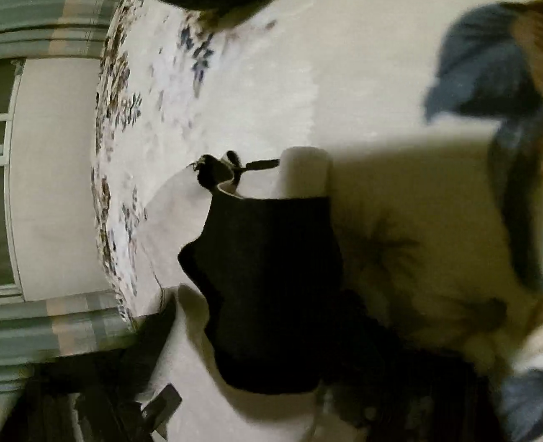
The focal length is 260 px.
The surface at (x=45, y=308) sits 112.5 cm from the camera.
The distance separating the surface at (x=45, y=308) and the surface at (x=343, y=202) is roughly 189.7 cm.
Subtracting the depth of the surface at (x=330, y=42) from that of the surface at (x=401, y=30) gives -2.8 cm.
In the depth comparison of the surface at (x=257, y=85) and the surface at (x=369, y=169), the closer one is the surface at (x=369, y=169).
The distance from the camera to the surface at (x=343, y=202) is 11.3 cm.
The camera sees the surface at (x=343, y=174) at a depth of 11.1 cm.
